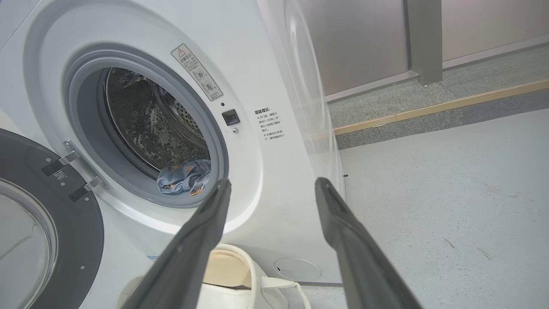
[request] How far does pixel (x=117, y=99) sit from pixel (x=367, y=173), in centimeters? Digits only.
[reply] 82.2
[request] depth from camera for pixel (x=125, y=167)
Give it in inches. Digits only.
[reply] 19.3
